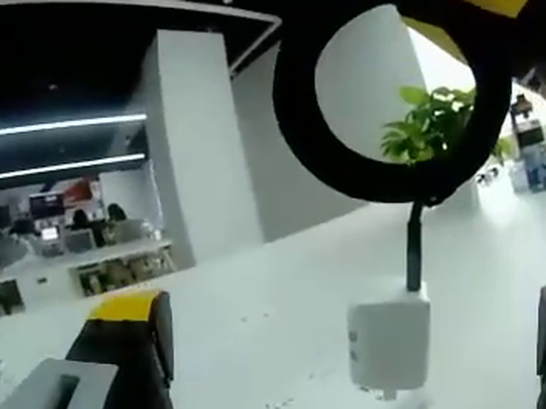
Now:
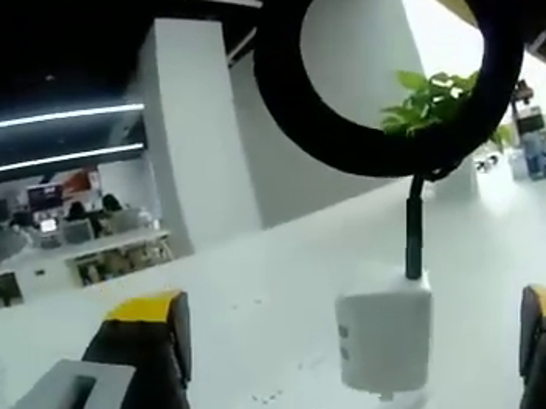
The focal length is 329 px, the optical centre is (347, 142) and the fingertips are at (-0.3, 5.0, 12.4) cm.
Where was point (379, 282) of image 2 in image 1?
[384, 293]
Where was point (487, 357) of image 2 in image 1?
[489, 365]
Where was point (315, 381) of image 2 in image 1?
[325, 390]
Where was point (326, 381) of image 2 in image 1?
[335, 390]
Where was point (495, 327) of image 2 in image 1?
[496, 336]
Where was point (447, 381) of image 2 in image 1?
[448, 388]
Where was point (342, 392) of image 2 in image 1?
[350, 399]
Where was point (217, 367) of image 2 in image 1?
[227, 377]
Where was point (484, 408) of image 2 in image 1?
out of view
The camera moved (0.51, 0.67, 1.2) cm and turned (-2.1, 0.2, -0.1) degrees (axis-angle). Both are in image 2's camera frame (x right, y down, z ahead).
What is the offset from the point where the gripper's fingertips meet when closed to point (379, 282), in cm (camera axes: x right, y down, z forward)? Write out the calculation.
Match in image 1: (384, 293)
Lens distortion: too large to triangulate
Depth: about 11.7 cm
Right of the camera: about 1.2 cm
Down from the camera: about 5.3 cm
Offset = (right, down, depth) - fingertips = (1.2, 5.3, 11.7) - (-0.3, 5.0, 12.4) = (1.5, 0.3, -0.7) cm
Between the fingers? yes
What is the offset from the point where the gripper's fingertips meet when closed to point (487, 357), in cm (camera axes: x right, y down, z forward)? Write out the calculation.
Match in image 1: (489, 365)
Lens distortion: too large to triangulate
Depth: about 18.5 cm
Right of the camera: about 10.2 cm
Down from the camera: about 15.6 cm
Offset = (right, down, depth) - fingertips = (10.2, 15.6, 18.5) - (-0.3, 5.0, 12.4) = (10.5, 10.6, 6.1) cm
Between the fingers? no
